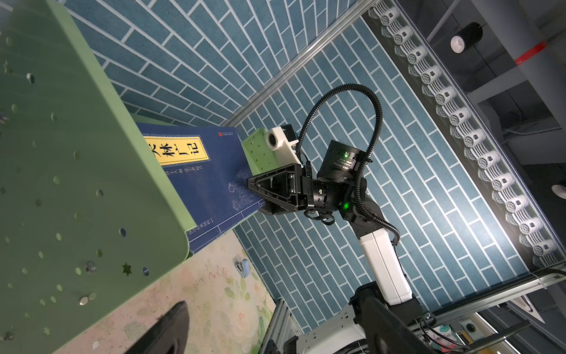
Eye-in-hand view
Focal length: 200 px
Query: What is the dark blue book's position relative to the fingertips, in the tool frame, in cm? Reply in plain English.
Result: The displacement from the fingertips to the dark blue book in the end-effector frame is 9.1 cm left, 1.7 cm up and 17.8 cm forward.
